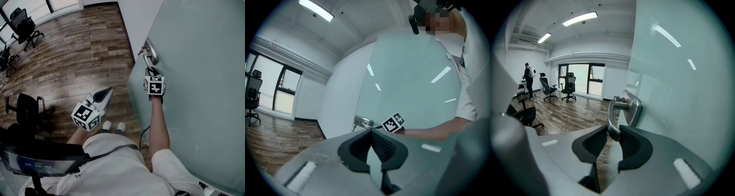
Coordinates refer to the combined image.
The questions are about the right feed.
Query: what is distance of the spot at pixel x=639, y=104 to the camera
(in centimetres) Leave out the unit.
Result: 12.1
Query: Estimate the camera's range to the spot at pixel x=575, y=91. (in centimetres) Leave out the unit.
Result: 213.2
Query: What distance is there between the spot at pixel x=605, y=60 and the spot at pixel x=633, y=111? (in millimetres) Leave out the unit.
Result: 2622
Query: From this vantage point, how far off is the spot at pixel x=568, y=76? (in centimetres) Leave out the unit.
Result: 202.1
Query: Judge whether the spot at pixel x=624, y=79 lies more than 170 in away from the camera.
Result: no
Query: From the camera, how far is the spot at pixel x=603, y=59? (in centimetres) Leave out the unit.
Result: 216.3
